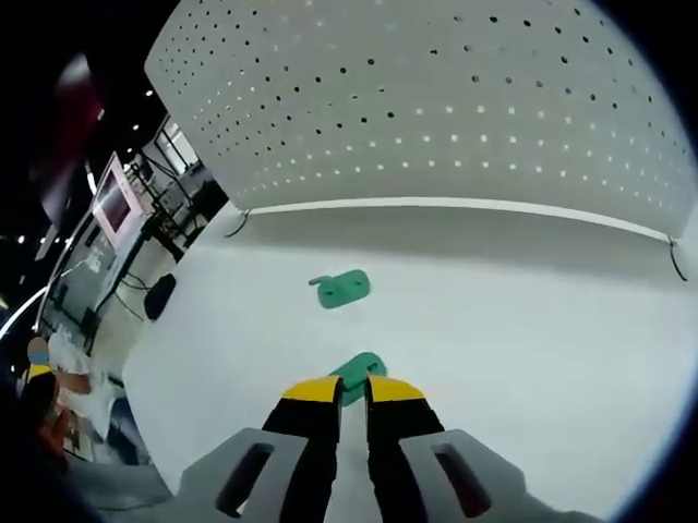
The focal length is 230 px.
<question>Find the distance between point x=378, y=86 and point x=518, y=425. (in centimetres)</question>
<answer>about 25.8 centimetres</answer>
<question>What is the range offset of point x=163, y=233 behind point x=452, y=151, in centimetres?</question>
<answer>about 41.5 centimetres</answer>
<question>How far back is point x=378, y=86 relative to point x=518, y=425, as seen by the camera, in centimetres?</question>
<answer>about 5.7 centimetres</answer>
